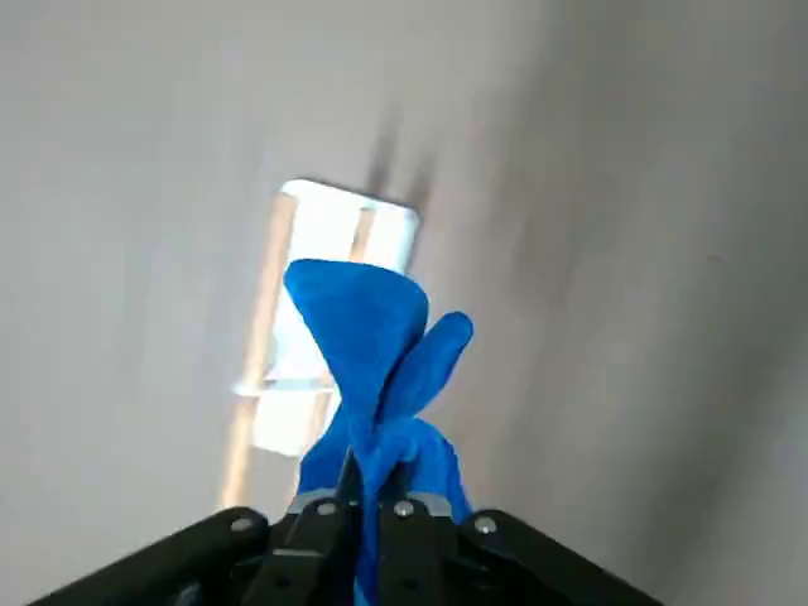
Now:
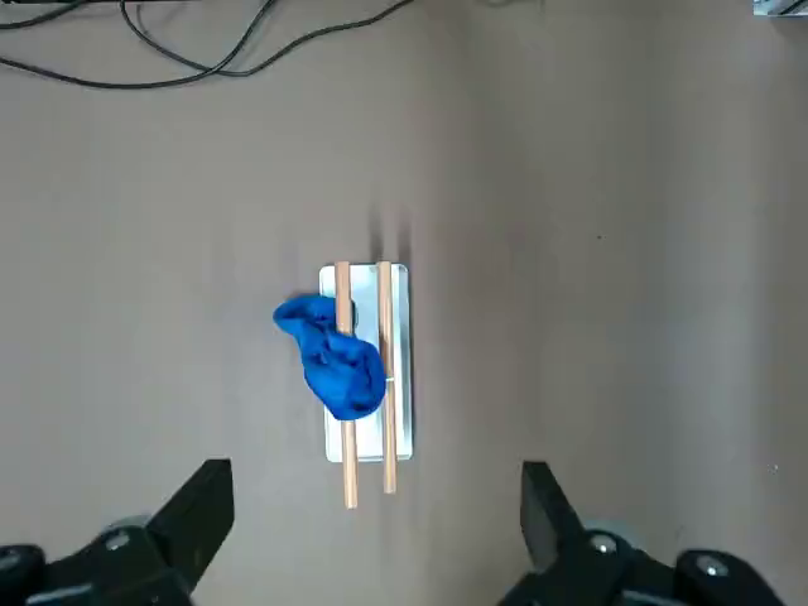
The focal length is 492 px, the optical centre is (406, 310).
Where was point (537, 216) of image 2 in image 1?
[639, 199]
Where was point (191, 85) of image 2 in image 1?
out of view
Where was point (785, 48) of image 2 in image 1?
out of view
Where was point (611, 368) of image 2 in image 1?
[655, 440]
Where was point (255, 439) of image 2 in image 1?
[155, 380]
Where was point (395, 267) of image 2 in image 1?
[404, 212]
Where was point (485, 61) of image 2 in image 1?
out of view
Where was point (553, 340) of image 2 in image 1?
[591, 380]
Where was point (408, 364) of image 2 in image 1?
hidden
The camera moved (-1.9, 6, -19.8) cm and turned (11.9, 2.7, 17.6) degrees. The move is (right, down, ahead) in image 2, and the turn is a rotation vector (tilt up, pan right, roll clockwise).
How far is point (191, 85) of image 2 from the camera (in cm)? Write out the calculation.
In image 1: out of view, so can't triangulate
Depth by eye ~ 57.6 cm
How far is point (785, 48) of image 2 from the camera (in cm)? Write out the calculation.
In image 1: out of view, so can't triangulate
Depth by eye ~ 60.0 cm
